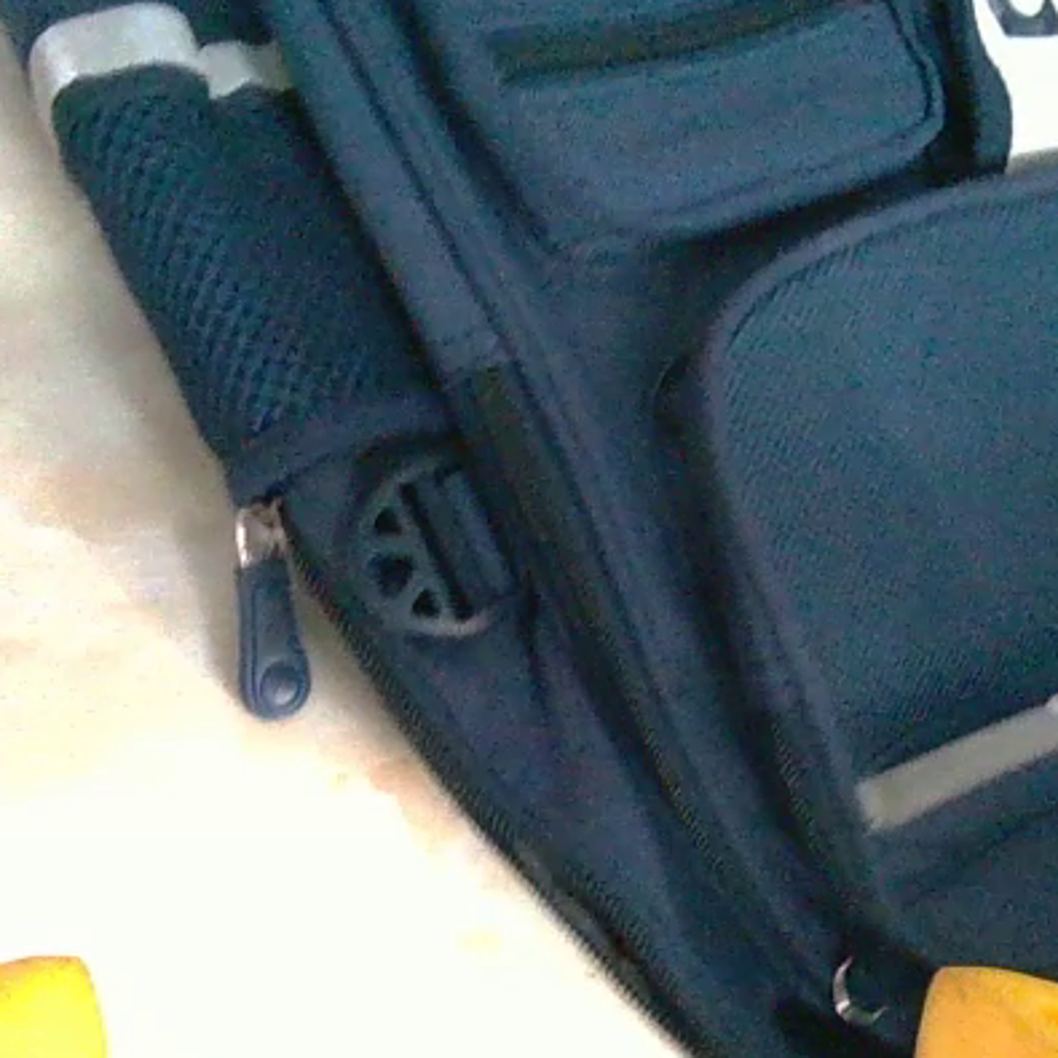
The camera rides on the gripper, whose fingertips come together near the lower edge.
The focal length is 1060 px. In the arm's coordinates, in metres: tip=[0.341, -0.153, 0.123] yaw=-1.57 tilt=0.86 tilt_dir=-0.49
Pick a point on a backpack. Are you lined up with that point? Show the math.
Backpack: at (796, 411)
Spot straight below the gripper: (215, 971)
Offset right in the picture ≈ 0.089 m
Offset up in the picture ≈ 0.104 m
Picture right, in the arm's axes = (cos(yaw), sin(yaw)) = (cos(-1.57), sin(-1.57)) = (0.001, -1.000)
Picture up, in the arm's axes = (-sin(yaw), cos(yaw)) = (1.000, 0.001)
Move = offset right × picture right + offset up × picture up = 0.089 × (0.001, -1.000) + 0.104 × (1.000, 0.001) = (0.104, -0.089) m
Goal = tip + move = (0.341, -0.153) + (0.104, -0.089) = (0.445, -0.242) m
Distance to move = √(0.104² + (-0.089)²) = 0.137 m
Lined up (within 0.02 m)? 0.137 ≥ 0.02, so no
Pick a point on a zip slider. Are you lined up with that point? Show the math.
Zip slider: at (271, 652)
Spot straight below the gripper: (215, 971)
Offset right in the picture ≈ 0.004 m
Offset up in the picture ≈ 0.057 m
Picture right, in the arm's axes = (cos(yaw), sin(yaw)) = (cos(-1.57), sin(-1.57)) = (0.001, -1.000)
Picture up, in the arm's axes = (-sin(yaw), cos(yaw)) = (1.000, 0.001)
Move = offset right × picture right + offset up × picture up = 0.004 × (0.001, -1.000) + 0.057 × (1.000, 0.001) = (0.057, -0.004) m
Goal = tip + move = (0.341, -0.153) + (0.057, -0.004) = (0.398, -0.157) m
Distance to move = √(0.057² + (-0.004)²) = 0.057 m
Lined up (within 0.02 m)? 0.057 ≥ 0.02, so no
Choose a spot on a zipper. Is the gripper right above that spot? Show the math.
Zipper: at (622, 41)
Spot straight below the gripper: (215, 971)
Offset right in the picture ≈ 0.053 m
Offset up in the picture ≈ 0.179 m
Picture right, in the arm's axes = (cos(yaw), sin(yaw)) = (cos(-1.57), sin(-1.57)) = (0.001, -1.000)
Picture up, in the arm's axes = (-sin(yaw), cos(yaw)) = (1.000, 0.001)
Move = offset right × picture right + offset up × picture up = 0.053 × (0.001, -1.000) + 0.179 × (1.000, 0.001) = (0.179, -0.053) m
Goal = tip + move = (0.341, -0.153) + (0.179, -0.053) = (0.520, -0.206) m
Distance to move = √(0.179² + (-0.053)²) = 0.187 m
Lined up (within 0.02 m)? 0.187 ≥ 0.02, so no
